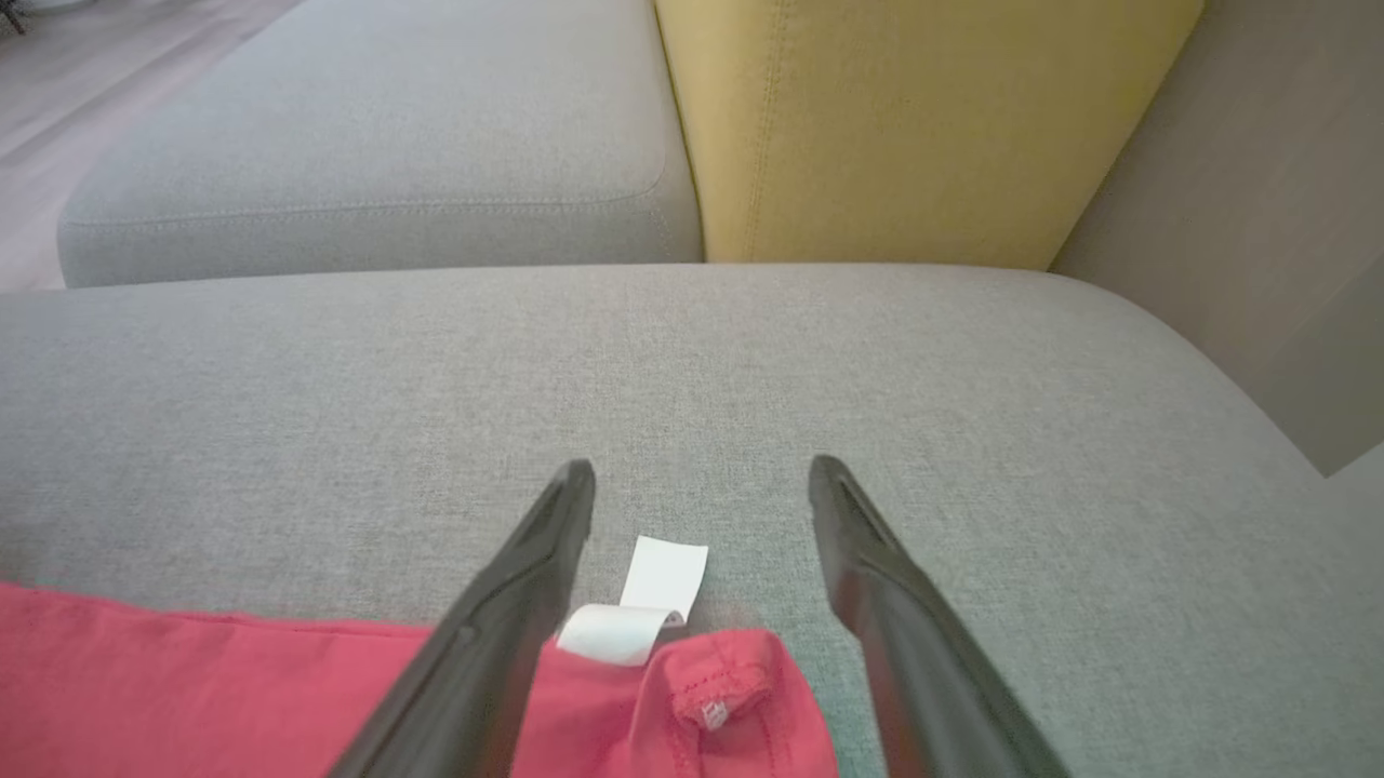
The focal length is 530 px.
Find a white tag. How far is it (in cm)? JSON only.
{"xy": [650, 601], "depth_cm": 17.3}
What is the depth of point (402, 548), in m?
0.179
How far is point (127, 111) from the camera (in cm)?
133.5
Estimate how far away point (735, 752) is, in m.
0.139
